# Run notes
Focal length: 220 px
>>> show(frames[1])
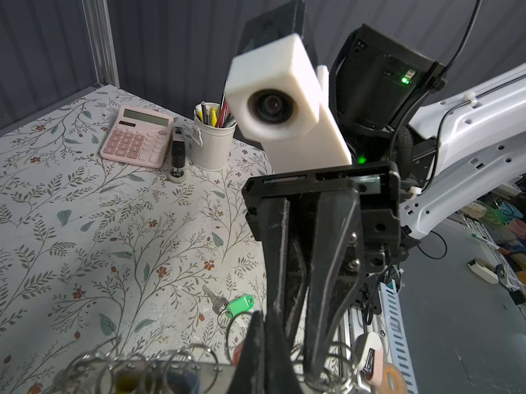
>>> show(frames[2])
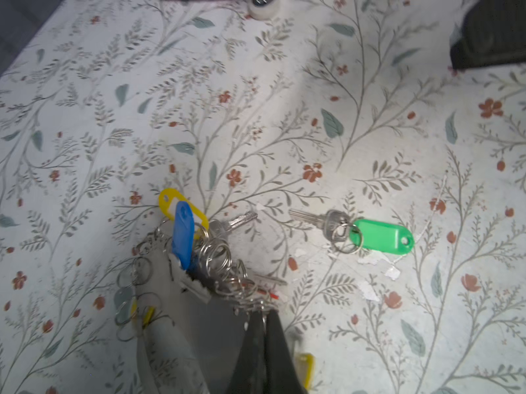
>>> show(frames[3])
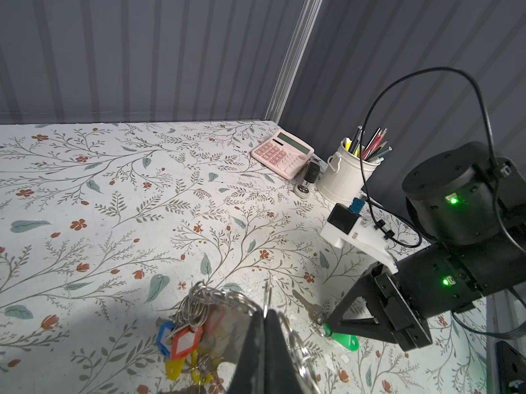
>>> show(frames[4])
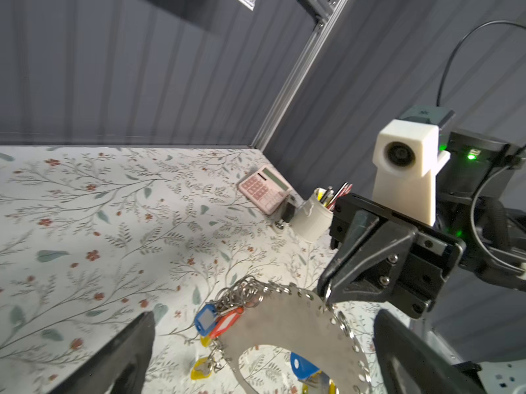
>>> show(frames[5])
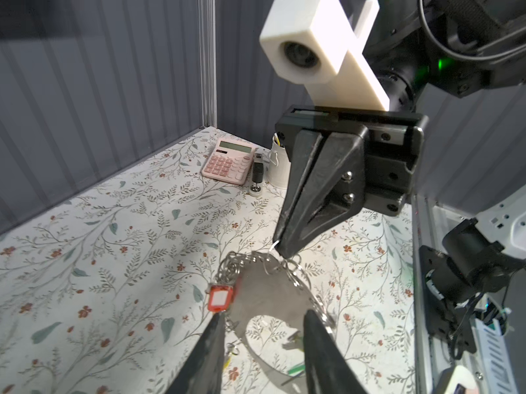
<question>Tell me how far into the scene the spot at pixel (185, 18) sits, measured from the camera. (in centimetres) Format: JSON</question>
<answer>{"answer_cm": 61.7}</answer>
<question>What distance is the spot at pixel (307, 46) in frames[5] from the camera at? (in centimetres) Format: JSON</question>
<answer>{"answer_cm": 10.2}</answer>
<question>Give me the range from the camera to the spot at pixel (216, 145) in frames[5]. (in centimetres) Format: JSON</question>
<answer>{"answer_cm": 66.6}</answer>
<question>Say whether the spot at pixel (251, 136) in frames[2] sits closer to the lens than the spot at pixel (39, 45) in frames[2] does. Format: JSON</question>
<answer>{"answer": true}</answer>
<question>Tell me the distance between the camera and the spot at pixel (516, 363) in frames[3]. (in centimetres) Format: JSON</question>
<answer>{"answer_cm": 33.9}</answer>
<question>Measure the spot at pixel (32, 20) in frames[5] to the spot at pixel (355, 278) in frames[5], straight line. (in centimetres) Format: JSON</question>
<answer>{"answer_cm": 70.0}</answer>
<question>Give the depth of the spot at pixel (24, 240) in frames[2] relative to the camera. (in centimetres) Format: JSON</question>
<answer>{"answer_cm": 24.1}</answer>
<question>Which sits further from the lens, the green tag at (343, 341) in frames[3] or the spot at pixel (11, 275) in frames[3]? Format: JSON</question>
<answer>{"answer": "green tag at (343, 341) in frames[3]"}</answer>
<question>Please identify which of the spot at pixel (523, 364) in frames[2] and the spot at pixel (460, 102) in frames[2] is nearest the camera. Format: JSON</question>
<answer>{"answer": "spot at pixel (523, 364) in frames[2]"}</answer>
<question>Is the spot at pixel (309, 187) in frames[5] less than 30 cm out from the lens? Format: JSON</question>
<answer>{"answer": true}</answer>
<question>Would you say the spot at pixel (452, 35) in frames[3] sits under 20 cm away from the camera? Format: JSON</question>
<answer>{"answer": false}</answer>
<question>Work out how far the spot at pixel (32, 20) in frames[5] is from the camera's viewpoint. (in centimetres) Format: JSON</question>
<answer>{"answer_cm": 36.3}</answer>
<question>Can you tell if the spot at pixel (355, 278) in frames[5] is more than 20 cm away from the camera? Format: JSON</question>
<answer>{"answer": true}</answer>
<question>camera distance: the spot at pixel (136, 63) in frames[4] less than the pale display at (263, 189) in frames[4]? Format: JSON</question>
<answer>{"answer": true}</answer>
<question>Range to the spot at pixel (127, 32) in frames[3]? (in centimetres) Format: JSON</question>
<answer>{"answer_cm": 40.9}</answer>
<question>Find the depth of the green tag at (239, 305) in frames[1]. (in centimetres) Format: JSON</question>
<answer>{"answer_cm": 36.1}</answer>
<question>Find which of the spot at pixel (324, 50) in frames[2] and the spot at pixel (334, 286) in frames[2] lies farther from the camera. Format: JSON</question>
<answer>{"answer": "spot at pixel (324, 50) in frames[2]"}</answer>
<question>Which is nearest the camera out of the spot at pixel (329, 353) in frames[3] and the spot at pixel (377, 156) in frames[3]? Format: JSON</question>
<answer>{"answer": "spot at pixel (329, 353) in frames[3]"}</answer>
